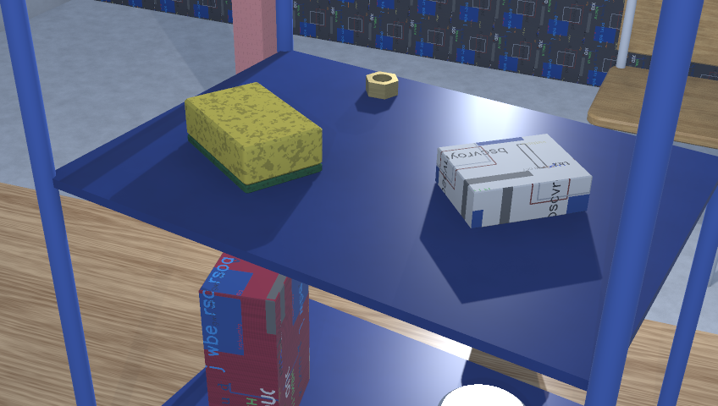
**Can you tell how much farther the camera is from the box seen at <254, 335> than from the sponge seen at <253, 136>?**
118 millimetres more distance.

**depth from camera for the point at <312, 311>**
I'd say 992 millimetres.

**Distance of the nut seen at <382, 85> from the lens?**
Somewhere near 771 millimetres.

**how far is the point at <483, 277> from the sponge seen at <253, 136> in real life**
My estimate is 192 millimetres.

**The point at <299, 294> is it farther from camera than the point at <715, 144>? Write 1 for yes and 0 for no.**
0

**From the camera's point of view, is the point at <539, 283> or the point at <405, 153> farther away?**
the point at <405, 153>

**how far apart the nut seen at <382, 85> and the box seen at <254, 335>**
My estimate is 235 millimetres.

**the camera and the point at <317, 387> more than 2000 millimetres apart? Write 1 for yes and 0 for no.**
0

